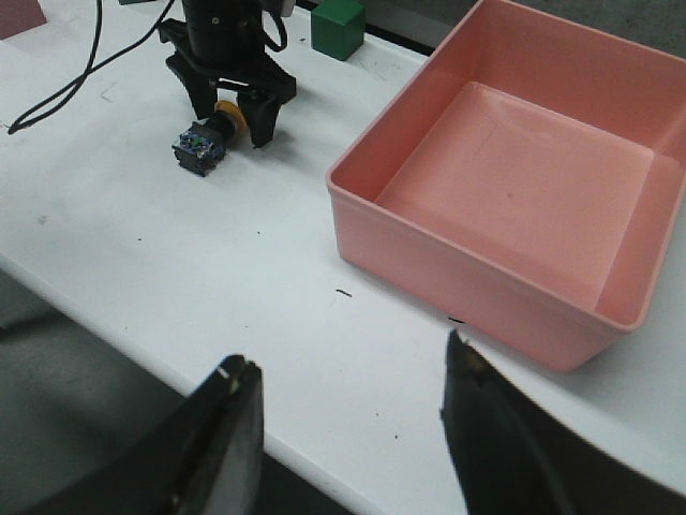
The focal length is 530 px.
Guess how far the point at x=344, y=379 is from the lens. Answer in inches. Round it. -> 16 in
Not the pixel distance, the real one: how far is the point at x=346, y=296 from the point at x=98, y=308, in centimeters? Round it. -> 21 cm
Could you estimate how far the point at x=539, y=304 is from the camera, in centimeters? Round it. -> 36 cm
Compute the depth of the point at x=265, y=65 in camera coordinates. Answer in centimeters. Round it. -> 48 cm
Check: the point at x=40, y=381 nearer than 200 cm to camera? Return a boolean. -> True
